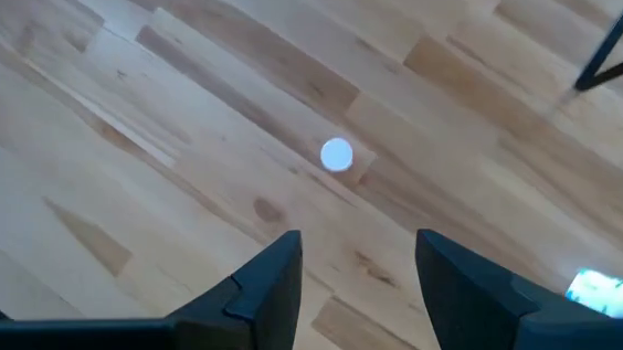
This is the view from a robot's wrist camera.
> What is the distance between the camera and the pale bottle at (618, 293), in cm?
In camera coordinates, the pale bottle at (618, 293) has a depth of 26.6 centimetres.
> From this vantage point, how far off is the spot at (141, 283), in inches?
The camera sees the spot at (141, 283) at a depth of 14.5 inches.
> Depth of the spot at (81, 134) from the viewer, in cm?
The spot at (81, 134) lies at roughly 38.6 centimetres from the camera.
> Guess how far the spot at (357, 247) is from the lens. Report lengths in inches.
The distance from the camera to the spot at (357, 247) is 13.6 inches.
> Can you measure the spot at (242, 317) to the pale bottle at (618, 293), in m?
The straight-line distance between the spot at (242, 317) and the pale bottle at (618, 293) is 0.336 metres.
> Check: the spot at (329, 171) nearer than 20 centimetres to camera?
No.
